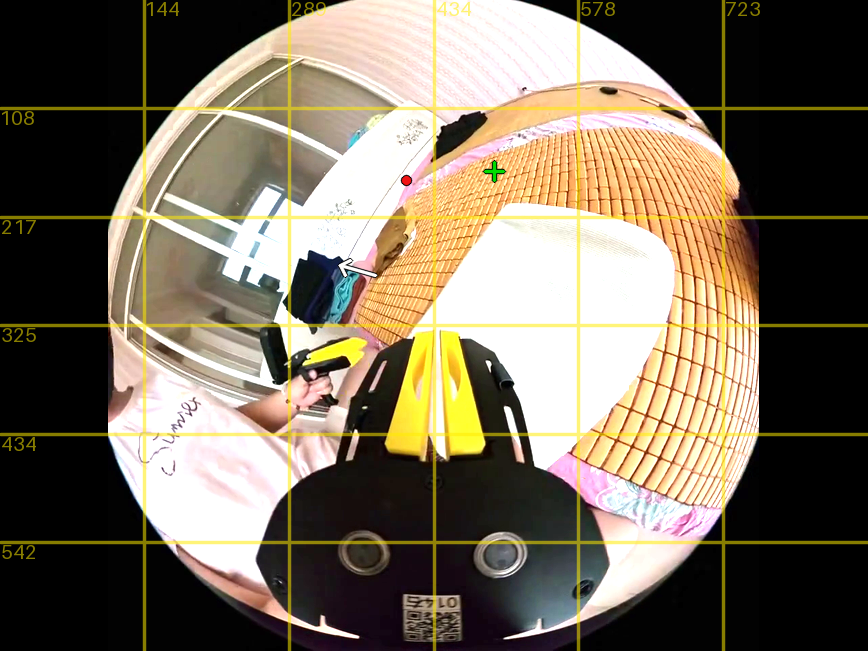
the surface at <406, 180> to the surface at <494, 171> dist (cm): 101.3
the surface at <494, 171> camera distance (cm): 51.8
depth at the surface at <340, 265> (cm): 80.6
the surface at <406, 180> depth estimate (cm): 119.3
